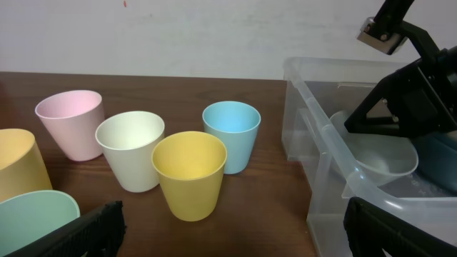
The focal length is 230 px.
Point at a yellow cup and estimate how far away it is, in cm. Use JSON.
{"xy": [189, 154], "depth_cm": 27.9}
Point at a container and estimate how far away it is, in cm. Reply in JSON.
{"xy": [330, 84], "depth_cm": 36.0}
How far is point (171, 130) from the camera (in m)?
0.41
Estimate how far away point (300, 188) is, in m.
0.32
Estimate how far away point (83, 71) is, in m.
0.58
